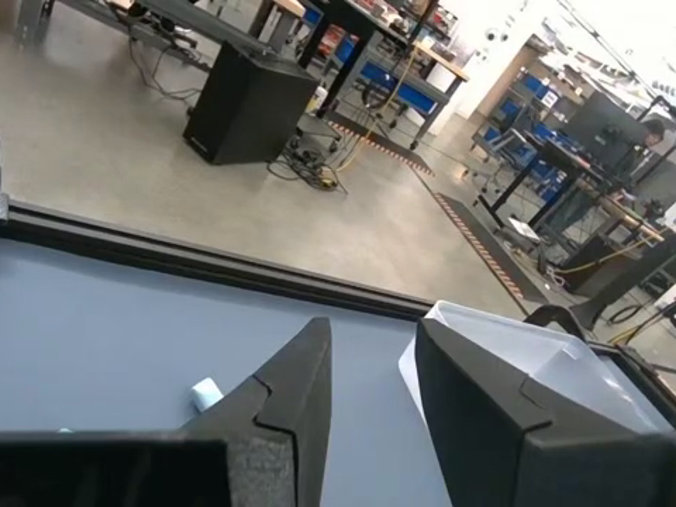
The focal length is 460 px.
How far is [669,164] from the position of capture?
13.629 ft

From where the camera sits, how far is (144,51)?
119.39 inches

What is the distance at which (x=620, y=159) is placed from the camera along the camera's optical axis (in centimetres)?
392.9

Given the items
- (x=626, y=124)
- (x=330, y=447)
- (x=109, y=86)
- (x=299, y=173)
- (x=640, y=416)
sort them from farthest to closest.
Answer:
(x=626, y=124) → (x=299, y=173) → (x=109, y=86) → (x=640, y=416) → (x=330, y=447)

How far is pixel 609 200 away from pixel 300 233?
3317 millimetres

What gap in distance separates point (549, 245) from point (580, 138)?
1.058 metres

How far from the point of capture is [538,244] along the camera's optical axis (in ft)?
14.667

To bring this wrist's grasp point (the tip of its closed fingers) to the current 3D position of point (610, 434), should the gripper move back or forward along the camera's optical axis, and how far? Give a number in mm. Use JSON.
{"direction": "back", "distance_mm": 54}

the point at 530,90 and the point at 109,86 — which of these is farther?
the point at 530,90

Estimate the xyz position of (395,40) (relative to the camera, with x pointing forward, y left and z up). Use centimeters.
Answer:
(313.8, -39.2, 146.4)

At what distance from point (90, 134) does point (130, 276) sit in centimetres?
195.7

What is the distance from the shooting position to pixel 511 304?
10.561 feet

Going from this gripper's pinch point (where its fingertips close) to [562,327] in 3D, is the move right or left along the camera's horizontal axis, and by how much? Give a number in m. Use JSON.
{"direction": "right", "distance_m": 0.323}

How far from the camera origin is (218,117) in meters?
2.246

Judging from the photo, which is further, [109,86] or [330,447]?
[109,86]

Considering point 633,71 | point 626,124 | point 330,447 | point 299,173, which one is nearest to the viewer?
point 330,447

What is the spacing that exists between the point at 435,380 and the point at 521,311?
339.6 cm

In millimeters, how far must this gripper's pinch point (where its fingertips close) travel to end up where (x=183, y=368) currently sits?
201

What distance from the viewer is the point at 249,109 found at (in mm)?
2241

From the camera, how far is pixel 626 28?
4335 mm

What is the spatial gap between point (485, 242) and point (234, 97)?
2.597 m

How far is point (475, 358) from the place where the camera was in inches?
3.22

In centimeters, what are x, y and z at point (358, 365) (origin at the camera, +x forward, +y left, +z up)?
(36.5, -1.6, -9.0)

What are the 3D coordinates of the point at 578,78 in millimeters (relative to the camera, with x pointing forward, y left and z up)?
(4580, -2412, 1760)

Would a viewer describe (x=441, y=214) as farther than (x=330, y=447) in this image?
Yes

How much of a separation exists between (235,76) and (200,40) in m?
1.165

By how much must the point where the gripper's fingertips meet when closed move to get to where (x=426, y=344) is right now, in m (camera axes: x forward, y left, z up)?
(-0.014, -0.009, 0.001)
